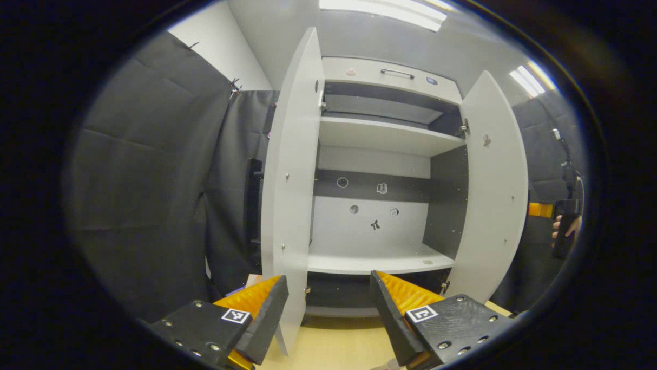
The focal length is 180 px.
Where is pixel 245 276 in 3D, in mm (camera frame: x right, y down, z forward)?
(-485, 609, 806)

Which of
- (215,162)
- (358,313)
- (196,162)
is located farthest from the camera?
(215,162)

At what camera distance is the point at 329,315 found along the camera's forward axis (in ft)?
1.319

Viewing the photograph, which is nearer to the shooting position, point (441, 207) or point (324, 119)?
point (324, 119)

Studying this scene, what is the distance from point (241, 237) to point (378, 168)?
80.9 cm

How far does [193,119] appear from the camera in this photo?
0.694 metres

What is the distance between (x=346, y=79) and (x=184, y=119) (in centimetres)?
85.0

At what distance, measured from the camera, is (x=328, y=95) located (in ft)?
1.879

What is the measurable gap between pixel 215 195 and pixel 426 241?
3.641ft

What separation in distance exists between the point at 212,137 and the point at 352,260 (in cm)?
105.8

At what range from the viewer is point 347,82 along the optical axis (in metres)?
0.467

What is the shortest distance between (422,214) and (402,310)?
72.2 cm

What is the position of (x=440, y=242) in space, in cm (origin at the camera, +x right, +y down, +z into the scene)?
(43.5, 24.6, 53.0)

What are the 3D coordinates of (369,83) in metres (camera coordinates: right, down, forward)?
(0.135, -0.370, 0.457)

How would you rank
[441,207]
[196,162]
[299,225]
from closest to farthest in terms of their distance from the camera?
[299,225] → [441,207] → [196,162]

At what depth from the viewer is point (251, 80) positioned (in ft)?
5.634

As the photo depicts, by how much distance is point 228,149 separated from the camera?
907 mm

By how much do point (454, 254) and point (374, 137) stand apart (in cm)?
53.5

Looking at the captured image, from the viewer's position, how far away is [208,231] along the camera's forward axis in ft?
2.549

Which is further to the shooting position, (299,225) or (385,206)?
(385,206)

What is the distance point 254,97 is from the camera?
3.356 ft

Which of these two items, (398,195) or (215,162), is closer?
(398,195)

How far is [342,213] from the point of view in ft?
2.327
